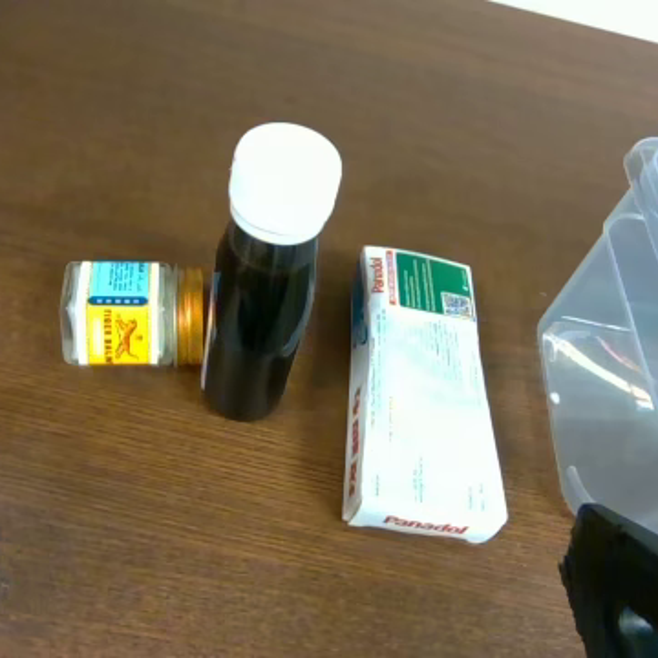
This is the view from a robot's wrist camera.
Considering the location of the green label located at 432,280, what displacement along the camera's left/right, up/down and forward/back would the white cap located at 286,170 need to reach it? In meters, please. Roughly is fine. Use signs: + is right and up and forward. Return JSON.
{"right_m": 0.06, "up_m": -0.02, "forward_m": 0.10}

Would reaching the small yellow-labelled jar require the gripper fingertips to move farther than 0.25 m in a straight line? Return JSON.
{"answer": false}

